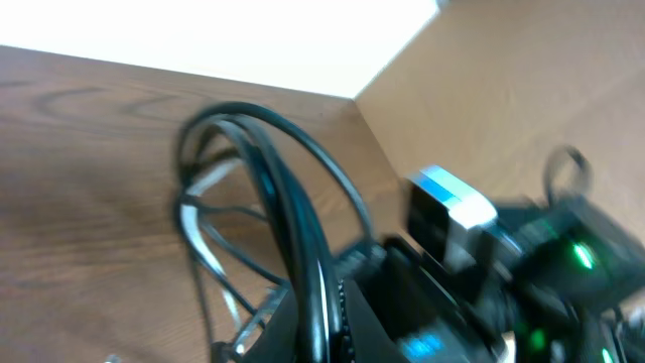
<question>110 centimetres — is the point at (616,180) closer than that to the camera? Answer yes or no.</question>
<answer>Yes</answer>
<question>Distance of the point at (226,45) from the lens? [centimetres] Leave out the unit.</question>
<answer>63.6</answer>
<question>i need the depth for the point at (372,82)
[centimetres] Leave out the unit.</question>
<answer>101.4</answer>
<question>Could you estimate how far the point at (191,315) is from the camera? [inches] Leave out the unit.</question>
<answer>16.5</answer>
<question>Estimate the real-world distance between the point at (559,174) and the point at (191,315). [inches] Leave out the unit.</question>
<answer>30.7</answer>
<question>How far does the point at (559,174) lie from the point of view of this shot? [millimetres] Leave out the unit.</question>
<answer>723</answer>
